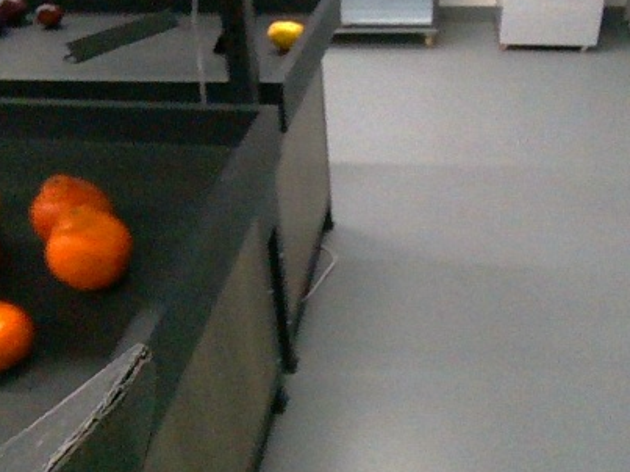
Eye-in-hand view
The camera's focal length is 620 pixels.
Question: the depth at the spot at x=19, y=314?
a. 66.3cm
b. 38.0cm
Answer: a

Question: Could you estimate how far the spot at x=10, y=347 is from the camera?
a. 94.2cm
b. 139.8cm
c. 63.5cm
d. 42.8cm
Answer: c

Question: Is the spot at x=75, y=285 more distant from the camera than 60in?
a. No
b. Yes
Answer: a

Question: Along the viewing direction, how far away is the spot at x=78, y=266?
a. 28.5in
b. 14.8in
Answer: a

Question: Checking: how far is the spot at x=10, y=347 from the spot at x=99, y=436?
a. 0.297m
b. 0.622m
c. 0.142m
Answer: b

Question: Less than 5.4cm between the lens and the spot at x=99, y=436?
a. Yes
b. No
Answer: b

